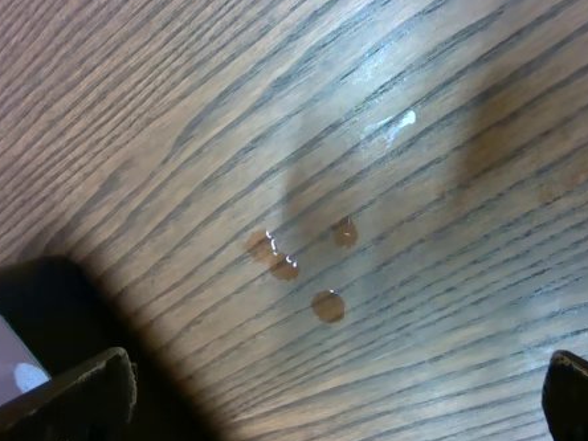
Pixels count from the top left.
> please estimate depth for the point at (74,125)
17.7 centimeters
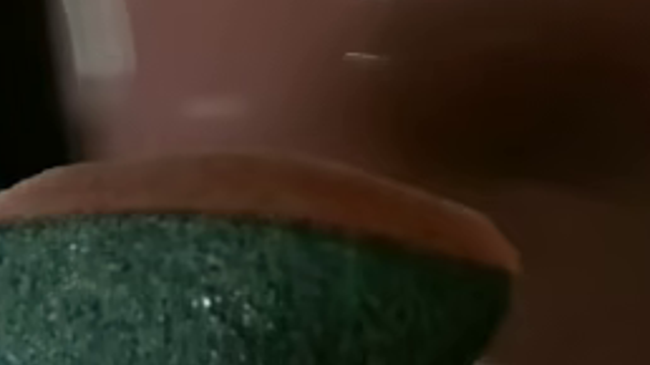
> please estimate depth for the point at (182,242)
7.0 centimeters
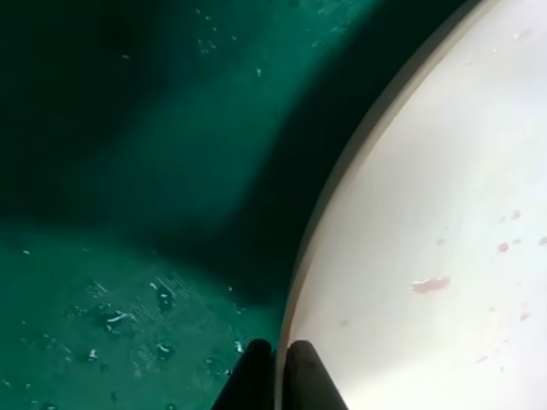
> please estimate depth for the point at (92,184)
8.6 centimeters
